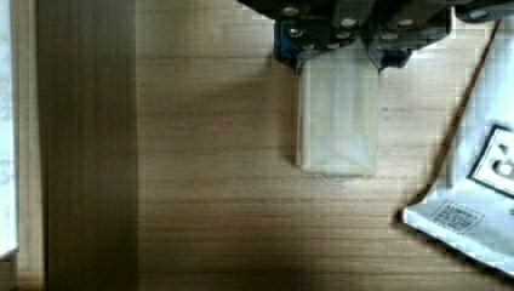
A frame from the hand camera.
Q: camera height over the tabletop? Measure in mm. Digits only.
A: 193
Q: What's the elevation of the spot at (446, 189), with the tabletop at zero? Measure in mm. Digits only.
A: 20
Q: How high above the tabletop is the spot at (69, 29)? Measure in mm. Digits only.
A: 63
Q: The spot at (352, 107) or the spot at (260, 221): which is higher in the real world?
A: spot at (352, 107)
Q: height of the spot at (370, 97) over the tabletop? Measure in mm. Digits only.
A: 44
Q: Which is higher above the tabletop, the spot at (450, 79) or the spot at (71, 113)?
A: spot at (71, 113)
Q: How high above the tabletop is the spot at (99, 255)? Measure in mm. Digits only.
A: 42
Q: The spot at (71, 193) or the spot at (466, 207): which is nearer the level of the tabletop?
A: spot at (466, 207)
